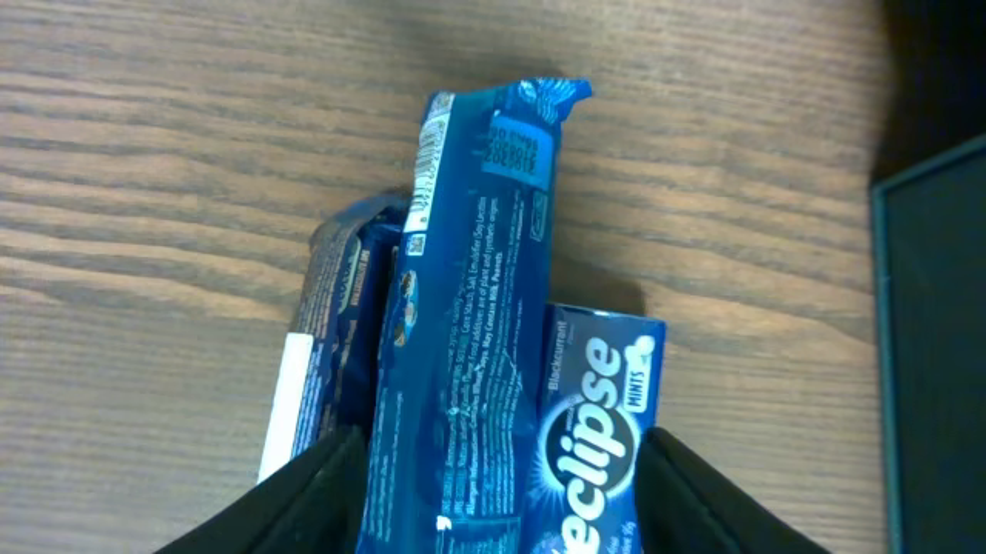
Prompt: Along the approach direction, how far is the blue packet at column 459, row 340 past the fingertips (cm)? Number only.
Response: 4.0

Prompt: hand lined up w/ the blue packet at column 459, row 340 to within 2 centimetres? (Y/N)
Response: Y

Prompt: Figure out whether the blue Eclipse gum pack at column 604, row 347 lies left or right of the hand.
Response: right

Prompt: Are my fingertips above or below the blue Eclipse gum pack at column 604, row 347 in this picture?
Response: below

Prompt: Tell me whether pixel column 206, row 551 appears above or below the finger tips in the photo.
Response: below

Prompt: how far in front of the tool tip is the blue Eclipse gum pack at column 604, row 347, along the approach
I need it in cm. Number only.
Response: 5.5

